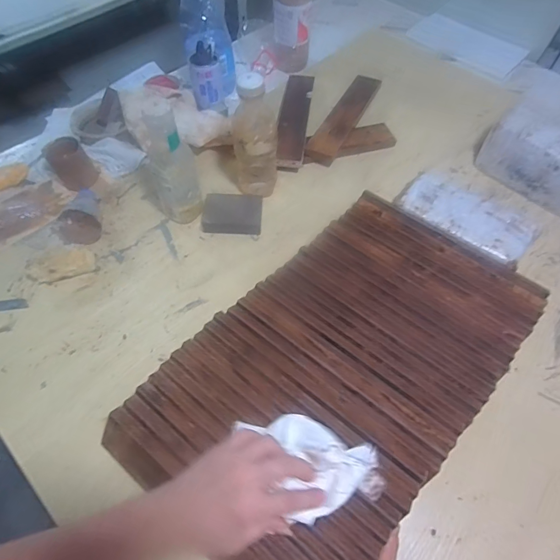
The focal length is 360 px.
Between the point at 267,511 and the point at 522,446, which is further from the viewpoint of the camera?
the point at 522,446

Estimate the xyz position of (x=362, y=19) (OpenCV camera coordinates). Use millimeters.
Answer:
(255, -806, 1120)

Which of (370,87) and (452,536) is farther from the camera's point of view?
(370,87)

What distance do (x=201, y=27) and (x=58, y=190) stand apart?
1.446 ft

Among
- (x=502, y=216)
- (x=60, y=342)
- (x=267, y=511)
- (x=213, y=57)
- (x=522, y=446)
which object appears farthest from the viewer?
(x=213, y=57)

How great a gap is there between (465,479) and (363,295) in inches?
10.19

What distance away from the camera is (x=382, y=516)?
0.371 meters

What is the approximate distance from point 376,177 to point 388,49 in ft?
1.578

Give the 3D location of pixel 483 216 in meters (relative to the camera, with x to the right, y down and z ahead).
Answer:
(0.328, -0.103, 0.584)

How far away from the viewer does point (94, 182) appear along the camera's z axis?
69.7cm

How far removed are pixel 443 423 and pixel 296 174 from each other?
0.491 meters

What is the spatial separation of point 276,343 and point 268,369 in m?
0.034

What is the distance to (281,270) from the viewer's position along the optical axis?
526 mm

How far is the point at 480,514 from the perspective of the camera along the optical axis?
42.7cm

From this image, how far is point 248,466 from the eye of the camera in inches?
13.40

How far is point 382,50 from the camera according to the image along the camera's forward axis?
93.7 cm

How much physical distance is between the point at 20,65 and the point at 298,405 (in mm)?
1287

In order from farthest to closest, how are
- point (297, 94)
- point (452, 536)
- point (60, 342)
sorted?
point (297, 94), point (60, 342), point (452, 536)

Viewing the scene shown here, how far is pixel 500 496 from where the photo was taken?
437 mm

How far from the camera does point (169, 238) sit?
2.018ft

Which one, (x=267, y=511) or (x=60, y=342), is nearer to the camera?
(x=267, y=511)

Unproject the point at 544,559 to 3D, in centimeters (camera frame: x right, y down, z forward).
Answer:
(29.8, 31.5, 40.7)

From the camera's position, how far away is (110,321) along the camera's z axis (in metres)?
0.538
